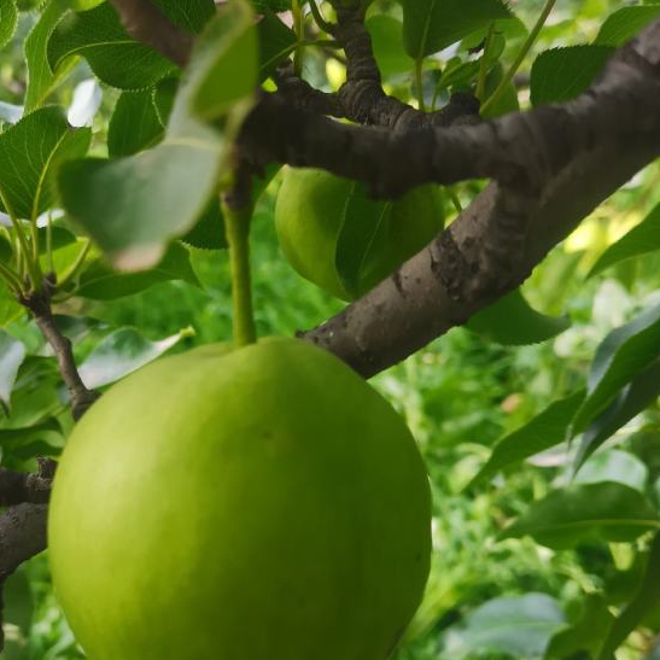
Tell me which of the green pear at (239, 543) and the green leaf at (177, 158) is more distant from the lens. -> the green pear
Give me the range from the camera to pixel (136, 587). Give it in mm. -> about 278 mm
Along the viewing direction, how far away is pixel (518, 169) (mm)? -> about 273 mm
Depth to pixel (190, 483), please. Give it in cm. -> about 27.3 cm
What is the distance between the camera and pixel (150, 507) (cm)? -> about 27.5 cm
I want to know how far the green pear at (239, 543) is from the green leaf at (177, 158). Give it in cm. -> about 8.0 cm
